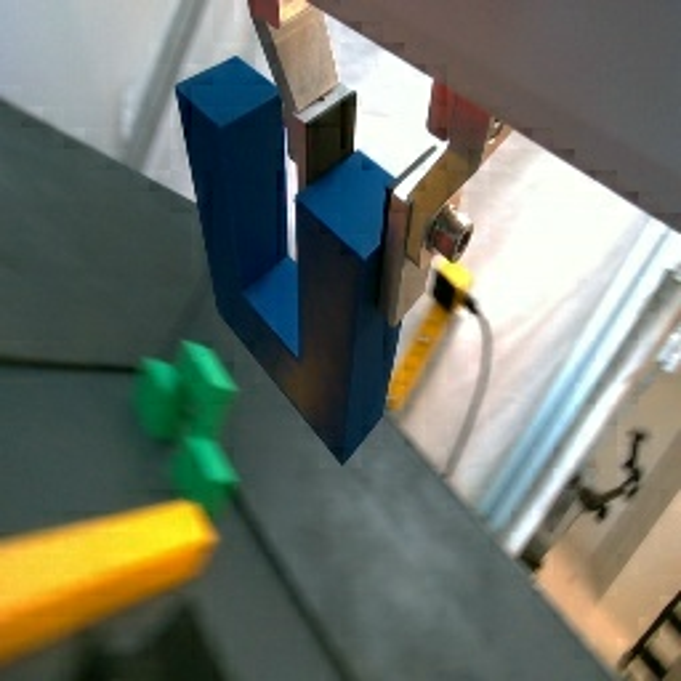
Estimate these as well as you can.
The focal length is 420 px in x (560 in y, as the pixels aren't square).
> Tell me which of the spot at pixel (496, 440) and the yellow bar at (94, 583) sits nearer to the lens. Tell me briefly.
The yellow bar at (94, 583), I think.
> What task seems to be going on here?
A gripper is holding a blue U-shaped block above a dark grey surface, perhaps to move or place it.
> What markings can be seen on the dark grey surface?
Thin dark lines run across it.
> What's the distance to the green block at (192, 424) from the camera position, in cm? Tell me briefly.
Roughly 45.7 centimetres.
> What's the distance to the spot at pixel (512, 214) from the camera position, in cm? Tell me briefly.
The spot at pixel (512, 214) sits about 58.2 centimetres away.
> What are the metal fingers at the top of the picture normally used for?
Gripping and holding objects
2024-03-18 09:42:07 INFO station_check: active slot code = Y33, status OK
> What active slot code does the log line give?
The active slot code is Y33.
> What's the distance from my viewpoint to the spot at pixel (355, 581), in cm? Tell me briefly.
That's 45.0 centimetres.
